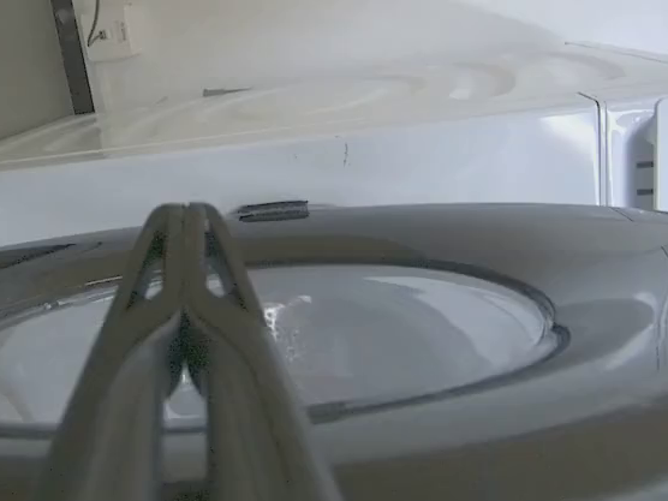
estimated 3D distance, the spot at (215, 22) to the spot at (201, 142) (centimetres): 44
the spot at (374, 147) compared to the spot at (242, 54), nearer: spot at (374, 147)
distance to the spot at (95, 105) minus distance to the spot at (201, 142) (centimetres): 39
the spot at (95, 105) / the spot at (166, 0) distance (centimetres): 24
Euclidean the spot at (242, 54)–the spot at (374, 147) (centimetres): 49
